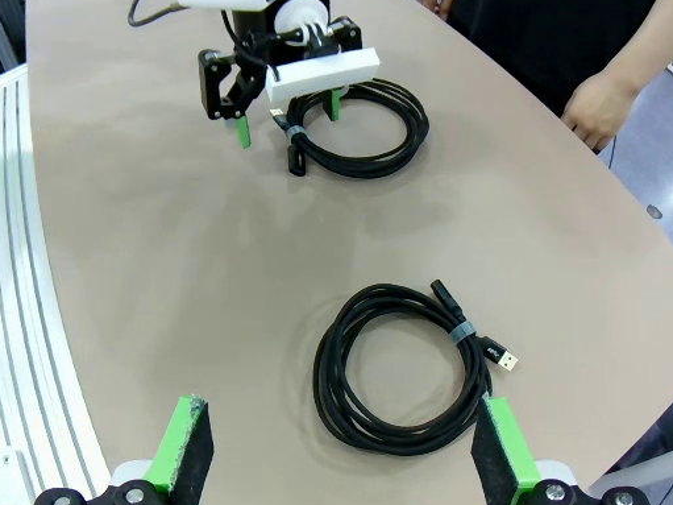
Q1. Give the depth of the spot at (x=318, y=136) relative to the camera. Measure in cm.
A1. Its depth is about 49.5 cm.

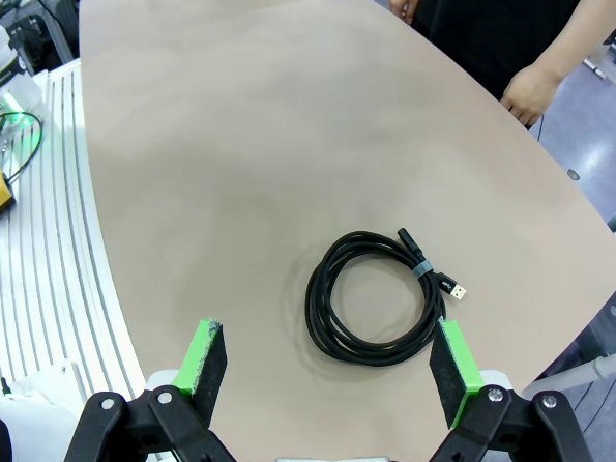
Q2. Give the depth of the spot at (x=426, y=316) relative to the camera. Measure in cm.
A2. Its depth is about 33.4 cm.

